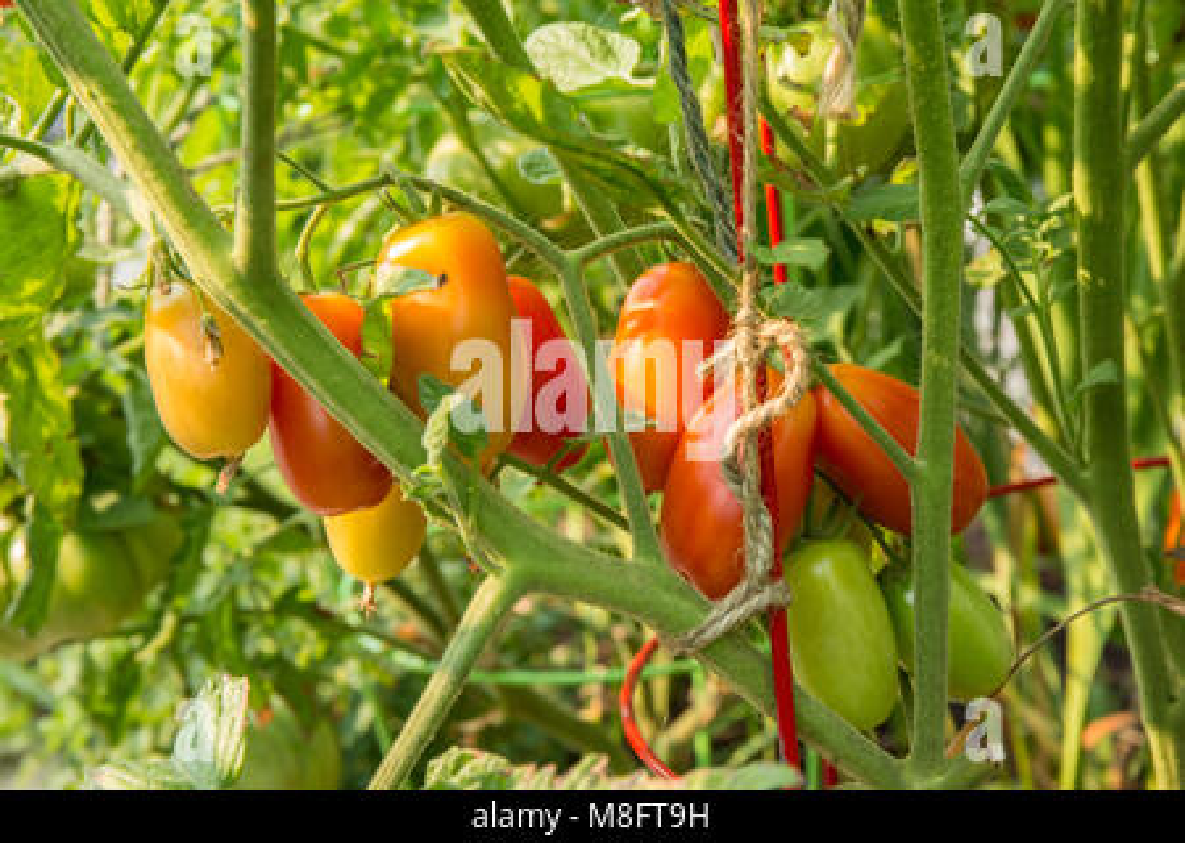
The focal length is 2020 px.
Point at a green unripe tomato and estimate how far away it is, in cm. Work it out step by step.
Location: (841, 633)
Endpoints: (817, 541), (867, 728)
Size in the image = √((867 − 817)² + (728 − 541)²) = 194 px
Actual size ≈ 5.7 cm
Depth = focal length × actual size ÷ size in the image = 2020 × 5.7 ÷ 194 = 59.4 cm
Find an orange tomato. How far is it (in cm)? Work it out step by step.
Location: (456, 320)
Endpoints: (430, 219), (491, 464)
Size in the image = √((491 − 430)² + (464 − 219)²) = 252 px
Actual size ≈ 7.1 cm
Depth = focal length × actual size ÷ size in the image = 2020 × 7.1 ÷ 252 = 56.9 cm
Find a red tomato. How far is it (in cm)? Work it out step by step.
Location: (714, 501)
Endpoints: (683, 572), (780, 375)
Size in the image = √((780 − 683)² + (572 − 375)²) = 220 px
Actual size ≈ 6.4 cm
Depth = focal length × actual size ÷ size in the image = 2020 × 6.4 ÷ 220 = 58.8 cm
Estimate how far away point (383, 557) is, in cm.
60.4
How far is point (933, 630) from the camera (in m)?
0.57
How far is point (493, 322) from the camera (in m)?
0.57
